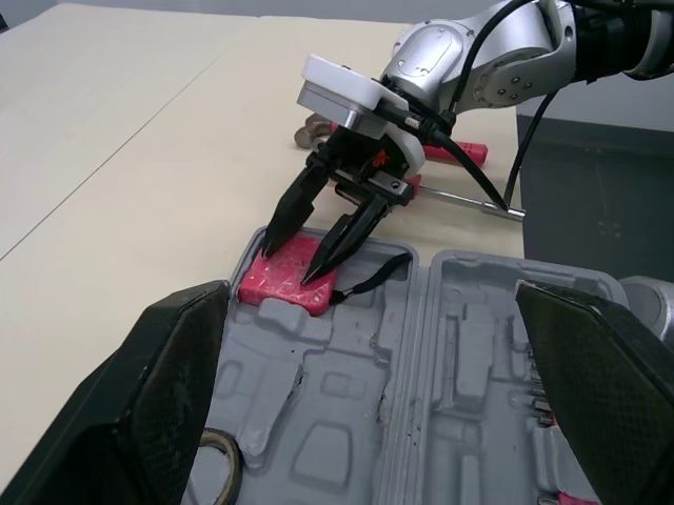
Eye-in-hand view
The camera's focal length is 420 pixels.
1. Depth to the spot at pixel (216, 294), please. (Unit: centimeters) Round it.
9 cm
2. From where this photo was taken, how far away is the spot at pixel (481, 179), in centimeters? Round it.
28 cm
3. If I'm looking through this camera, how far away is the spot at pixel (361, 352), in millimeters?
246 mm
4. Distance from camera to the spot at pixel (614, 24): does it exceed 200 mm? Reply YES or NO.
YES
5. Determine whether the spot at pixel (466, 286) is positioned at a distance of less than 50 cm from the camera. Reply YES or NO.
YES
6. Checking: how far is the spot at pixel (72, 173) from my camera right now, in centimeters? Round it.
41 cm
